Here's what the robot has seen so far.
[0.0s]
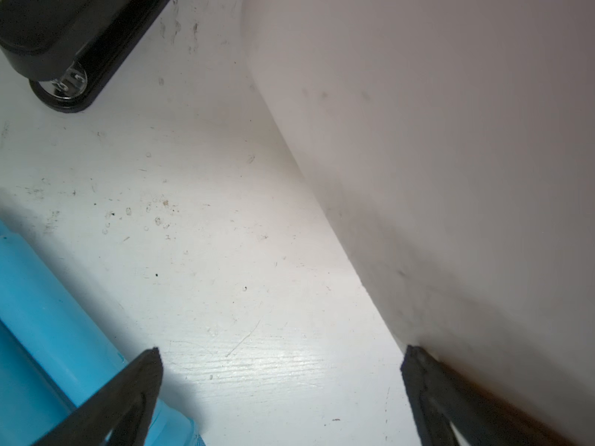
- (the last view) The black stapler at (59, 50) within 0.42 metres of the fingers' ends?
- yes
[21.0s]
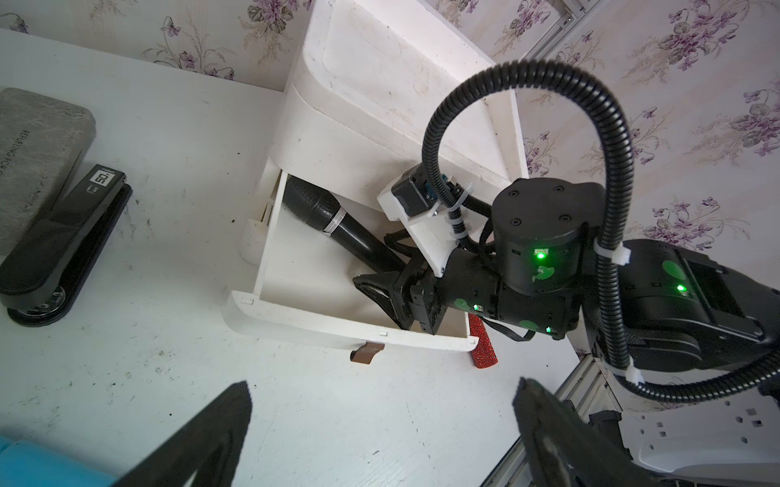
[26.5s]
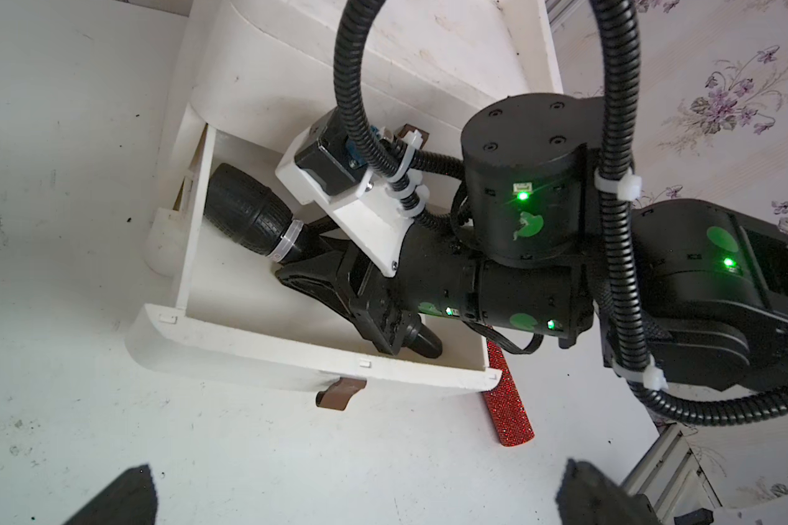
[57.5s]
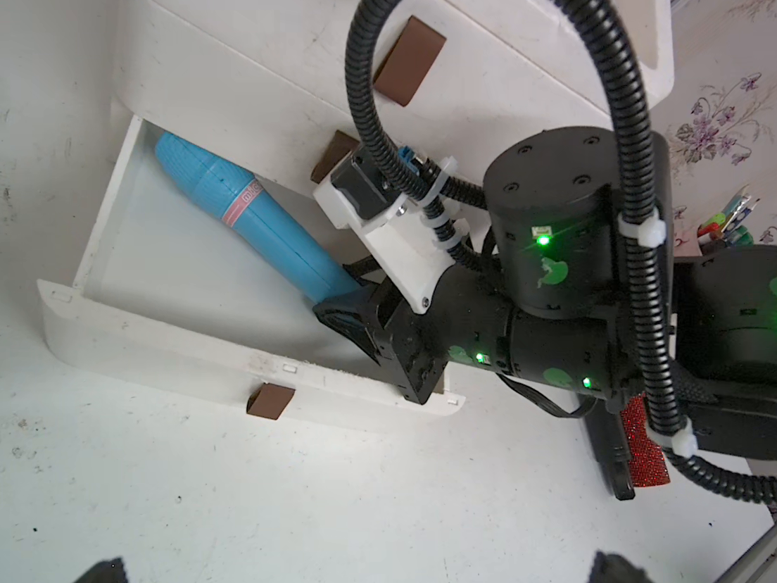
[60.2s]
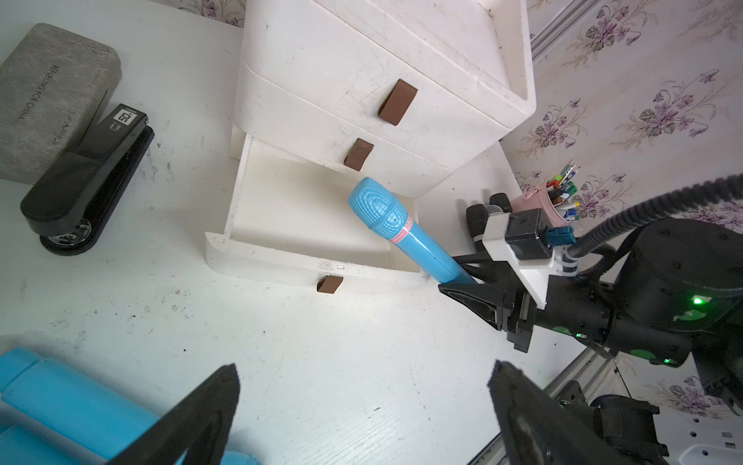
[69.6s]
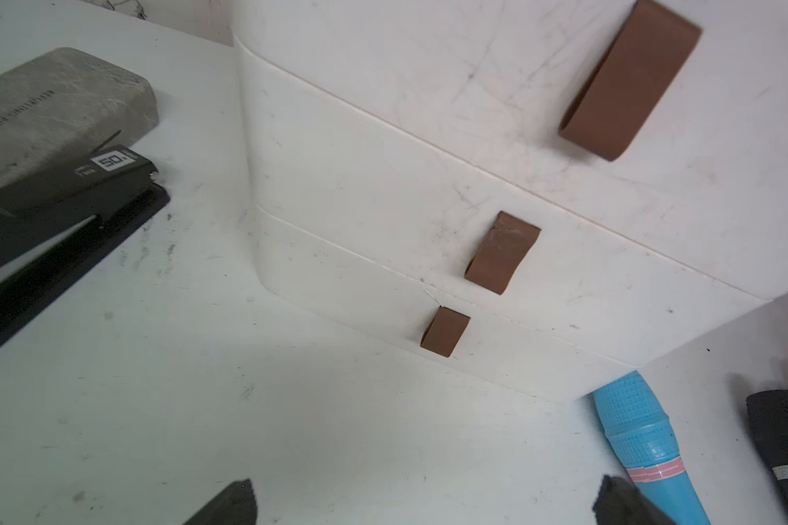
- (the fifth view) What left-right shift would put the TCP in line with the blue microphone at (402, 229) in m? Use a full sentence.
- Taken left-right from the claw, the blue microphone at (402, 229) is located 0.036 metres to the right.
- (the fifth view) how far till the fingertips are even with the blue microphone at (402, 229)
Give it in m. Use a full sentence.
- The approach-axis offset between the TCP and the blue microphone at (402, 229) is 0.177 metres.
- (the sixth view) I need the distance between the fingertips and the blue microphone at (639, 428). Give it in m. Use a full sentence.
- Measured at the fingertips, my distance to the blue microphone at (639, 428) is 0.215 metres.
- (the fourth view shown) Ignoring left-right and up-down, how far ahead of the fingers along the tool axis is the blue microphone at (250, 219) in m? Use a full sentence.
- Along the tool axis, the blue microphone at (250, 219) sits beyond the tool tip by 0.250 metres.
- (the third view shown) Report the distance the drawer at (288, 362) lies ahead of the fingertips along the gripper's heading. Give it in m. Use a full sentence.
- Ignoring sideways offset, the drawer at (288, 362) is ahead of the fingertips along the approach axis by 0.116 metres.
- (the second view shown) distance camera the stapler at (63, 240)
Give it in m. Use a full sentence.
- The stapler at (63, 240) appears at a camera distance of 0.234 metres.
